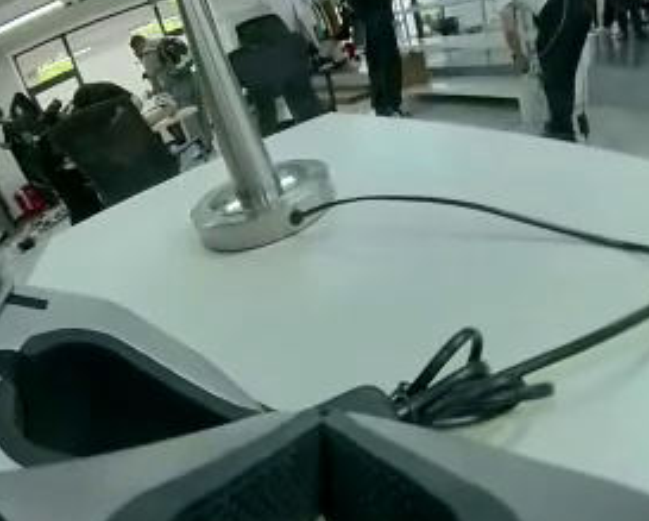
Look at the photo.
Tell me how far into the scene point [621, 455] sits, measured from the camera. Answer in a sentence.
Point [621, 455] appears at a camera distance of 10.5 cm.
